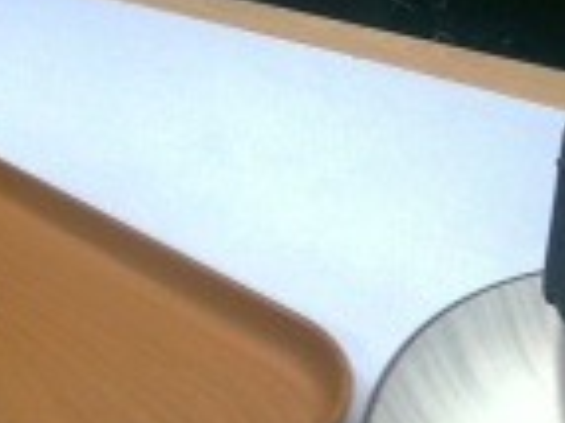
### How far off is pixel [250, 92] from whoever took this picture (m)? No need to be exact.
~0.47 metres.

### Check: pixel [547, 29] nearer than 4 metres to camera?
Yes.

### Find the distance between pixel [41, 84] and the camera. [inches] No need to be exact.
~19 inches.

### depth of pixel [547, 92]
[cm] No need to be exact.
~50 centimetres.

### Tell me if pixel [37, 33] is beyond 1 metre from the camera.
No.

